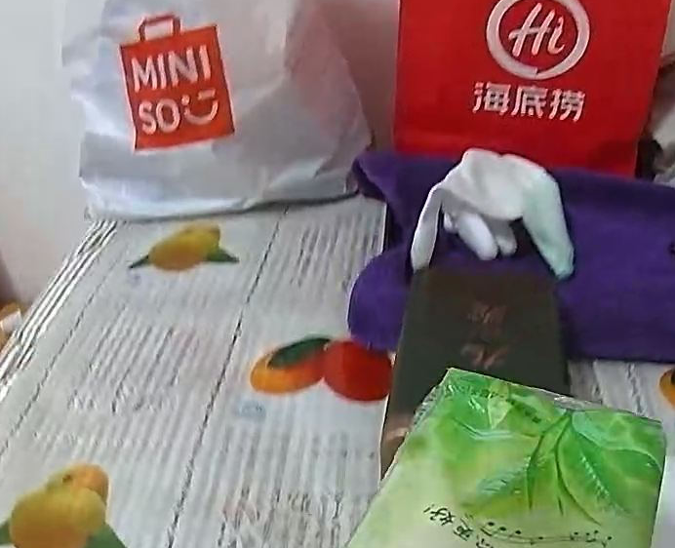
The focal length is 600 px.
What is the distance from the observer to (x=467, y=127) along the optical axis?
51.8cm

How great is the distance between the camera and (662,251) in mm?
449

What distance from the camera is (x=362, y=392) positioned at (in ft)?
1.079

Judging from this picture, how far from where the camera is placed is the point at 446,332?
0.894 ft

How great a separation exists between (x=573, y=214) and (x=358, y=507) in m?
0.342

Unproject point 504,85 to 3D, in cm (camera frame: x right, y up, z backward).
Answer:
(13.4, 16.8, -49.0)

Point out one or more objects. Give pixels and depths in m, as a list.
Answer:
- white shopping bag (200, 68): 0.414 m
- purple towel (639, 273): 0.419 m
- red paper bag (532, 29): 0.460 m

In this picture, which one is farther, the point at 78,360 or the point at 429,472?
the point at 78,360

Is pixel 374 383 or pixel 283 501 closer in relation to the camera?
pixel 283 501

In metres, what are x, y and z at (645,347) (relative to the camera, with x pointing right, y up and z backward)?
(0.186, -0.040, -0.329)

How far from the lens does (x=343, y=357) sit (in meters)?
0.353

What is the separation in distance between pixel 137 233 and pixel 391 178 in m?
0.218

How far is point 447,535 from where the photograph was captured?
95 millimetres

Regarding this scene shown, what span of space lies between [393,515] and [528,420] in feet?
0.111

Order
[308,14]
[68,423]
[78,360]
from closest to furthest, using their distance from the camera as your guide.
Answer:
[68,423], [78,360], [308,14]

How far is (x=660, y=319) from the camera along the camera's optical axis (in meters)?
0.324

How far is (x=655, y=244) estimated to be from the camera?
0.458 m

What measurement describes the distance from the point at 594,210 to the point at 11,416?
1.577 ft
